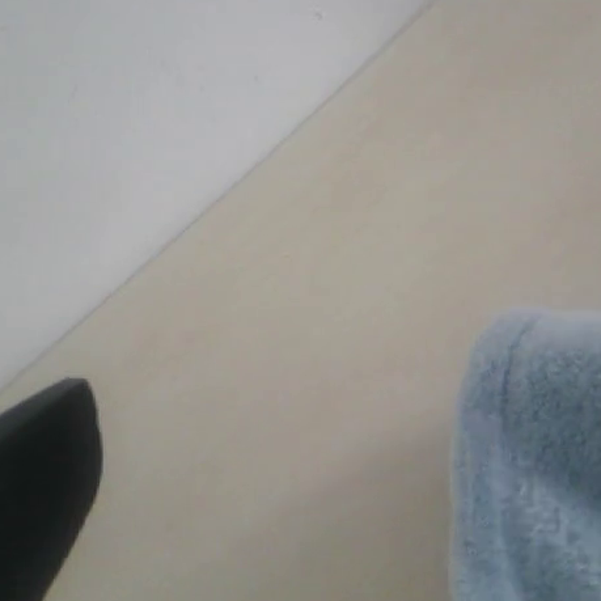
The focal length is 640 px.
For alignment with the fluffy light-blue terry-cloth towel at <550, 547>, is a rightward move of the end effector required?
yes
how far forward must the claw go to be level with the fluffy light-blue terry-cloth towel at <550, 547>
35 millimeters
